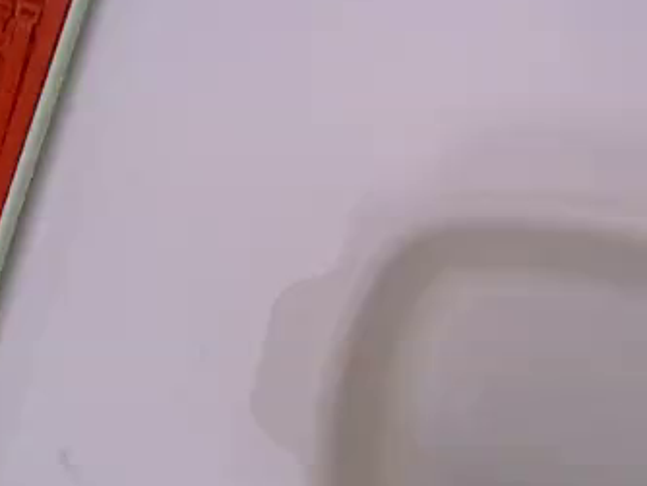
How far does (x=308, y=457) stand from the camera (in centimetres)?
25.8

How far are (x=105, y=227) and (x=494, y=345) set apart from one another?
175 mm

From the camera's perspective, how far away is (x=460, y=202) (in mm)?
311

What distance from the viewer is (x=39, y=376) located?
0.333 metres

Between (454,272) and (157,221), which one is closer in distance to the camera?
(454,272)

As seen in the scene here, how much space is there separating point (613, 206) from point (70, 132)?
0.785 feet

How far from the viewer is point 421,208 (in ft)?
1.030

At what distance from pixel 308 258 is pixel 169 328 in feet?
0.215

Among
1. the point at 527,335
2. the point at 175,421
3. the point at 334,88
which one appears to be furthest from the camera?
the point at 334,88

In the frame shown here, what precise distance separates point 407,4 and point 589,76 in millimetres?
86

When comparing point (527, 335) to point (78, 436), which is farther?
point (78, 436)

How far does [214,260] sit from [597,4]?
0.644ft

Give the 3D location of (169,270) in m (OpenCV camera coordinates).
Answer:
(-0.065, 0.012, 0.331)

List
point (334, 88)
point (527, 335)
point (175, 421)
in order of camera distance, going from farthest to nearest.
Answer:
point (334, 88)
point (175, 421)
point (527, 335)

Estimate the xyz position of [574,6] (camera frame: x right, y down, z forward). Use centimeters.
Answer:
(10.7, -10.1, 32.1)

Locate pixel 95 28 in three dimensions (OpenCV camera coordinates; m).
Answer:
(-0.104, -0.099, 0.369)

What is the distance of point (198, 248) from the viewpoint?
0.331 meters

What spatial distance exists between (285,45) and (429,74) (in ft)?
0.217

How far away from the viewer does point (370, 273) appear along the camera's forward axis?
0.884ft

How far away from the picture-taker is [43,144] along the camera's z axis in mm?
359

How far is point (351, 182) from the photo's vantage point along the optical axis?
0.323 meters

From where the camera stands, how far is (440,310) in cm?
29.7

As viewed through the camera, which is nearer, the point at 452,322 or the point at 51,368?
the point at 452,322
